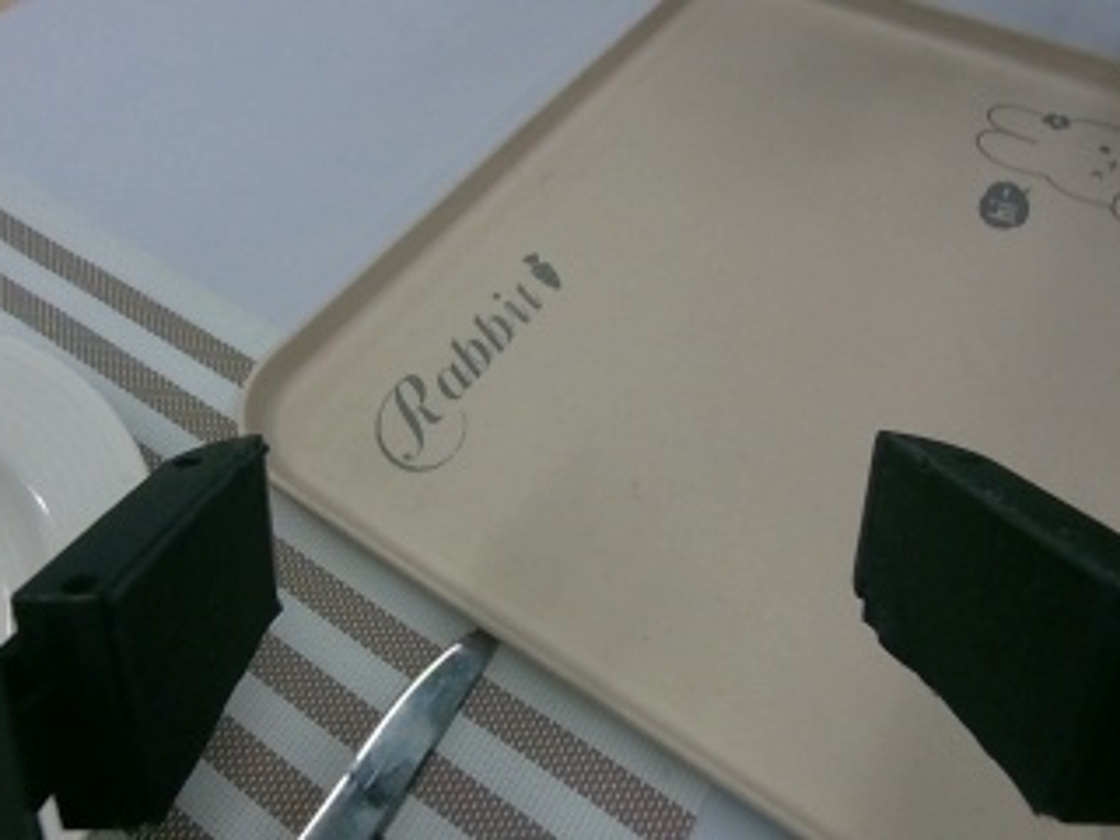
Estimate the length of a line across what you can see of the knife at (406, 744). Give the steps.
Real size ≈ 1.4 cm
Endpoints: (380, 726), (426, 758)
Size in the image = √((426 - 380)² + (758 - 726)²) = 56 px
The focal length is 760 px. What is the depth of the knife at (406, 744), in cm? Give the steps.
Depth = focal length · real size / size in the image = 760 · 1.4 / 56 = 19.0 cm
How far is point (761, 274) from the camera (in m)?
0.285
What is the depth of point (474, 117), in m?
0.349
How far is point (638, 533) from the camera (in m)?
0.223
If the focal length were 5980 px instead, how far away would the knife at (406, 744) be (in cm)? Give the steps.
Depth = focal length · real size / size in the image = 5980 · 1.4 / 56 = 149.5 cm
